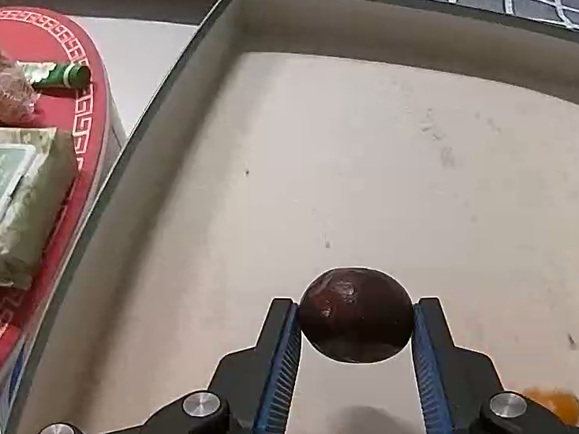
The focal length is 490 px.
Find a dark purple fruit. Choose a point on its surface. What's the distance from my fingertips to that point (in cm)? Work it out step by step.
Where the fingertips would meet: pixel (355, 314), depth ≈ 13.1 cm
Dark purple fruit: pixel (356, 316), depth ≈ 10.9 cm
Ahead = object depth − fingertip depth = 10.9 − 13.1 = -2.2 cm
Right of the fingertips ≈ 0.0 cm
Down from the fingertips ≈ -0.5 cm
Distance = √(ahead² + right² + down²) = √((-2.2)² + 0.0² + (-0.5)²) = 2.3 cm
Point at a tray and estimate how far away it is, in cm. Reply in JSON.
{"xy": [417, 155], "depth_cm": 21.3}
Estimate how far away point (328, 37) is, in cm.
25.3
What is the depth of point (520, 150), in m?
0.219
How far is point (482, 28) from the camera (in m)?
0.241
